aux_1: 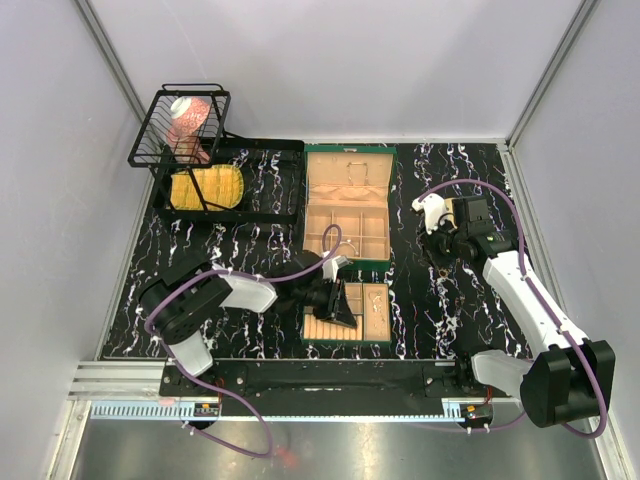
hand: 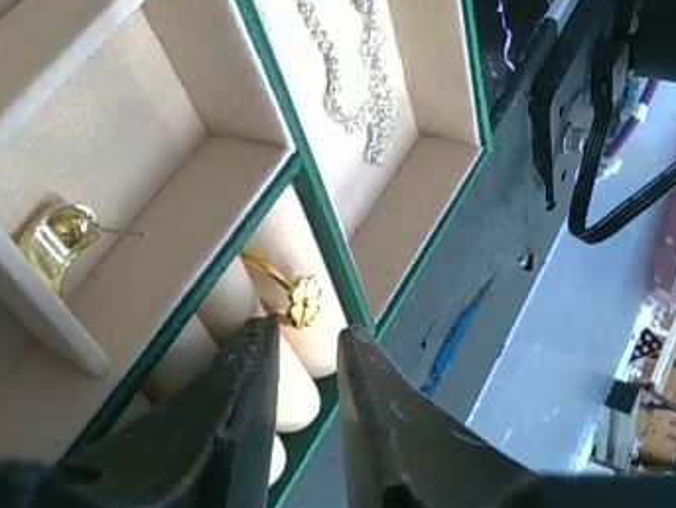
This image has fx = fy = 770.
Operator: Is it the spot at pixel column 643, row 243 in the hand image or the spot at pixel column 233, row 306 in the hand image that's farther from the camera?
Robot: spot at pixel column 643, row 243 in the hand image
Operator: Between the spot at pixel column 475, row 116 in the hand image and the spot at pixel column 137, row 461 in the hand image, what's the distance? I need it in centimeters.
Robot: 15.0
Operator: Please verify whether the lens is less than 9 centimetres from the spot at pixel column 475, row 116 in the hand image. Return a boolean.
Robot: False
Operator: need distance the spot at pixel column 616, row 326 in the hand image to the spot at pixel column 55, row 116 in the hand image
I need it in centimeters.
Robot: 60.8
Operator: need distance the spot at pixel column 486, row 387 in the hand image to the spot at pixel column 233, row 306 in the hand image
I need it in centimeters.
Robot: 23.4
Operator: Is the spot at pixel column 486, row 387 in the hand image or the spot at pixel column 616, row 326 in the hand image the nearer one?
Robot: spot at pixel column 486, row 387 in the hand image
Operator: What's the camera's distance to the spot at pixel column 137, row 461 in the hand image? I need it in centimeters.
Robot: 7.7
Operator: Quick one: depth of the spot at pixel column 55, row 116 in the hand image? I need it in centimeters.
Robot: 11.1
